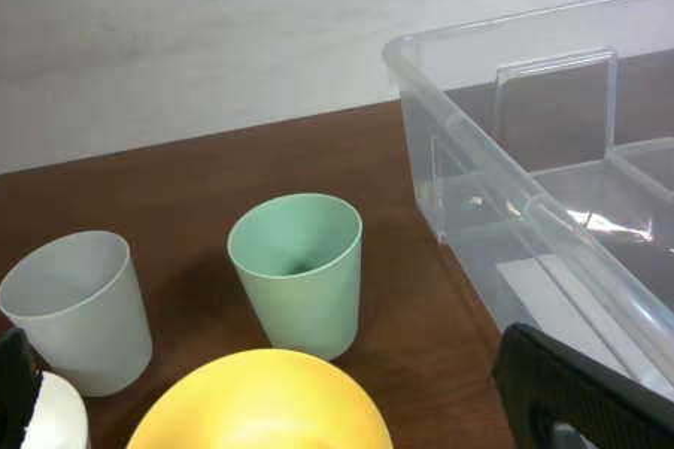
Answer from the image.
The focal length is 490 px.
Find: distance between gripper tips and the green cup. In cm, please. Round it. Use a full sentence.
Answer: From the fingertips, the distance to the green cup comes to 23 centimeters.
